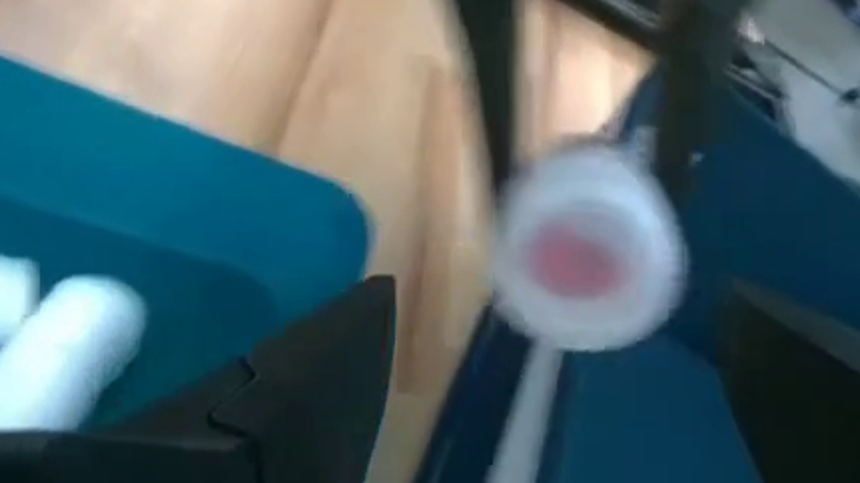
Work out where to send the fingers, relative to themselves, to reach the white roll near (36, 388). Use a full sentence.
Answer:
14.9 centimeters to the left, 6.6 centimeters down and 6.0 centimeters forward to get there.
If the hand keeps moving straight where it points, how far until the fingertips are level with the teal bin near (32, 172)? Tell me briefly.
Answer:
11.7 centimeters forward.
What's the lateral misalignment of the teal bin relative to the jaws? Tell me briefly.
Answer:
17.7 centimeters to the left, roughly.
